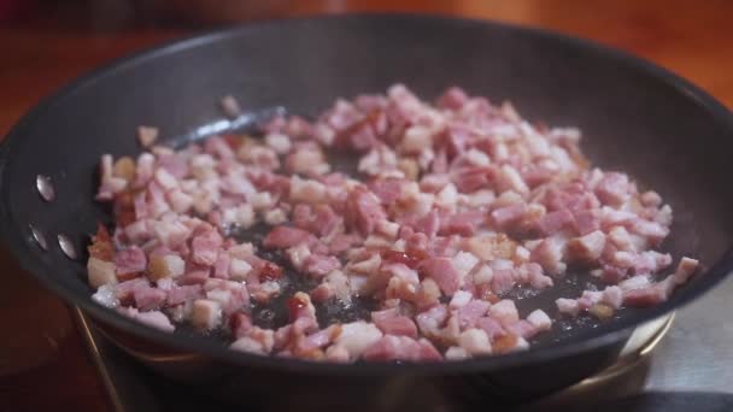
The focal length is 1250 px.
Operator: Can u tell how long the bacon piece at (402, 349) is
I need it in millimeters. A rough figure will do. Leave out the unit.
Robot: 23
Operator: Can u tell how long the chopped bacon at (376, 229) is
I need it in millimeters. A rough figure will do. Leave out the unit.
Robot: 210
Operator: Can u tell how long the diced bacon cube at (148, 318) is
I need it in millimeters. A rough figure will do. Leave out the unit.
Robot: 19
Operator: Given the chopped bacon at (376, 229) and the bacon piece at (402, 349), return the one farther from the camera.
Robot: chopped bacon
